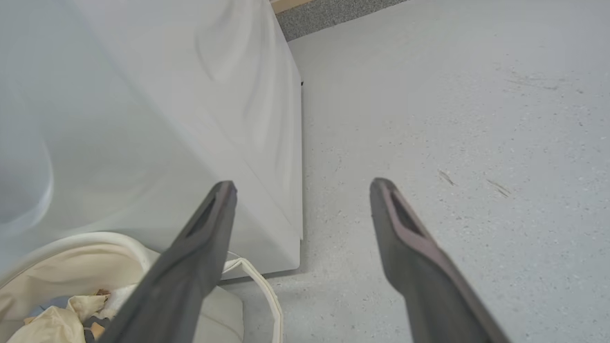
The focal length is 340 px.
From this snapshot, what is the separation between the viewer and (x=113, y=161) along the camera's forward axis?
0.280 m

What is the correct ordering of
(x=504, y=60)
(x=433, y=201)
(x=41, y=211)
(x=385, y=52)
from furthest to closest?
(x=385, y=52) > (x=504, y=60) > (x=433, y=201) > (x=41, y=211)

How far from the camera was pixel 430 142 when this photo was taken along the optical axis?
54.6 centimetres

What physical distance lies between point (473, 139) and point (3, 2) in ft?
1.796

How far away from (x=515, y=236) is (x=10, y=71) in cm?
51.1

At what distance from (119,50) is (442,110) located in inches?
19.89

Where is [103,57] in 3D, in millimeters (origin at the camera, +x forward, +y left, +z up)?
(202, 124, 70)

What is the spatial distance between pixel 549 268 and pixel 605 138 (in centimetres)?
20.8

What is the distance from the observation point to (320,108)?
684 millimetres

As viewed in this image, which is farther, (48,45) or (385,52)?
(385,52)

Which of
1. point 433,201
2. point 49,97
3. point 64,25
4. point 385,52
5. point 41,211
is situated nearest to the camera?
point 64,25

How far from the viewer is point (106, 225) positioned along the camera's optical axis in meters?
0.361

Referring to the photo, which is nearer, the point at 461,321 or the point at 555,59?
the point at 461,321

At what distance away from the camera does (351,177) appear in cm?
55.7

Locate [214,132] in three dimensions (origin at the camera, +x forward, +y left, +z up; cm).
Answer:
(30.9, 8.4, 3.6)

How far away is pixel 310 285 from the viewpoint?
1.552 ft

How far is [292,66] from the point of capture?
667 millimetres

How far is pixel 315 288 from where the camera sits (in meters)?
0.468

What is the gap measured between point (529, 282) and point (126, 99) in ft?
1.436

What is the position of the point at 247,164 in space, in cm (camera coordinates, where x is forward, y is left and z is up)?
(36.3, 6.2, 0.7)

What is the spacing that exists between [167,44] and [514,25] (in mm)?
659

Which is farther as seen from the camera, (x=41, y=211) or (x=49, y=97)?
(x=41, y=211)

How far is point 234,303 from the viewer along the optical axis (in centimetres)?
45.7
